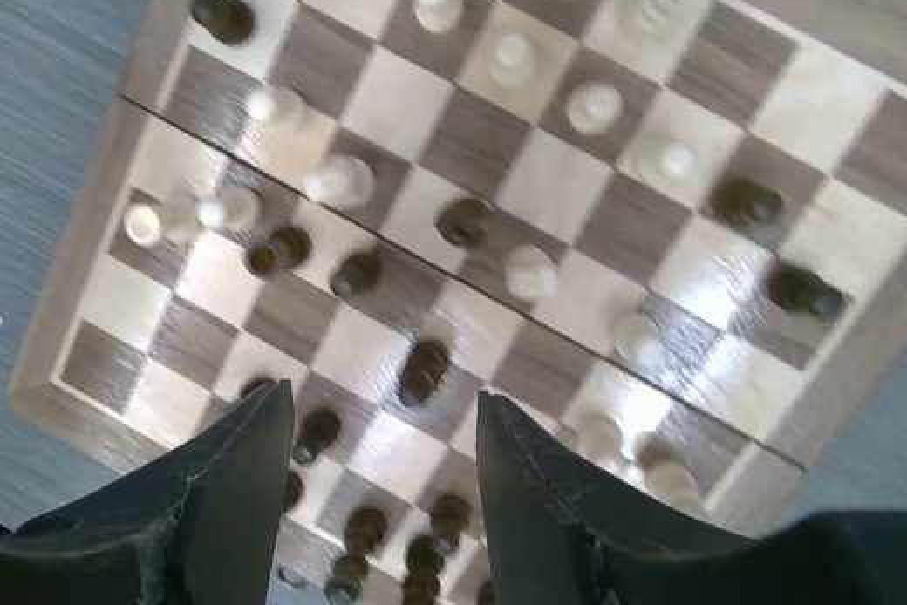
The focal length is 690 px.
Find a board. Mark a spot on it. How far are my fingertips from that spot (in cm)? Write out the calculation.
Where the fingertips would meet: pixel (380, 408), depth ≈ 14.9 cm
Board: pixel (171, 326), depth ≈ 26.8 cm
Forward = object depth − fingertip depth = 26.8 − 14.9 = 11.9 cm
Right of the fingertips ≈ -8.4 cm
Down from the fingertips ≈ -1.7 cm
Straight-line distance = √(forward² + right² + down²) = √(11.9² + (-8.4)² + (-1.7)²) = 14.7 cm
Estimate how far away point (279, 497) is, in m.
0.14
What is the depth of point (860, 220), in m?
0.22
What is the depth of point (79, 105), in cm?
28.0
